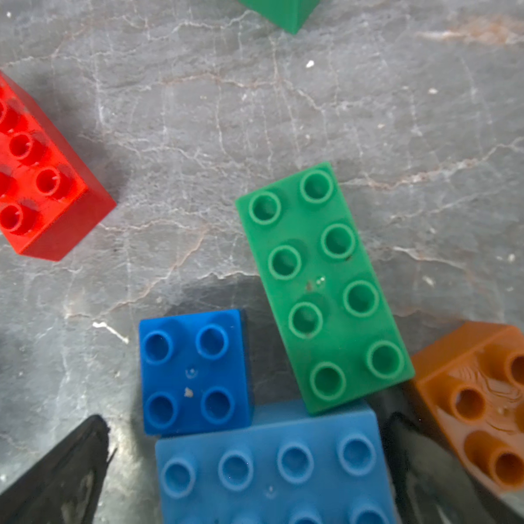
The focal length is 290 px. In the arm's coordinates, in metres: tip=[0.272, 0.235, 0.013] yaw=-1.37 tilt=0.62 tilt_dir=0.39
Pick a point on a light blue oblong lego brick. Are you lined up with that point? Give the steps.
Light blue oblong lego brick: at (273, 468)
Where the gripper would land if lowered straight down: (248, 428)
Gap right in the image ~ 0.009 m
Gap up in the image ~ -0.005 m
Image right, in the arm's axes = (cos(yaw), sin(yaw)) = (cos(-1.37), sin(-1.37)) = (0.199, -0.980)
Image up, in the arm's axes = (-sin(yaw), cos(yaw)) = (0.980, 0.199)
Move = gap right * image right + gap up * image up = 0.009 * (0.199, -0.980) + (-0.005) * (0.980, 0.199) = (-0.003, -0.010) m
Goal = tip + move = (0.272, 0.235) + (-0.003, -0.010) = (0.269, 0.225) m
Length of the move = sqrt((-0.003)**2 + (-0.010)**2) = 0.010 m
Lined up (within 0.02 m)? 0.010 < 0.02, so yes
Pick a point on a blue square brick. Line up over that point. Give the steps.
Blue square brick: at (194, 372)
Where the gripper would land if lowered straight down: (248, 428)
Gap right in the image ~ -0.014 m
Gap up in the image ~ 0.018 m
Image right, in the arm's axes = (cos(yaw), sin(yaw)) = (cos(-1.37), sin(-1.37)) = (0.199, -0.980)
Image up, in the arm's axes = (-sin(yaw), cos(yaw)) = (0.980, 0.199)
Move = gap right * image right + gap up * image up = -0.014 * (0.199, -0.980) + 0.018 * (0.980, 0.199) = (0.015, 0.017) m
Goal = tip + move = (0.272, 0.235) + (0.015, 0.017) = (0.287, 0.252) m
Length of the move = sqrt(0.015**2 + 0.017**2) = 0.023 m
Lined up already (within 0.02 m)? 0.023 >= 0.02, so no
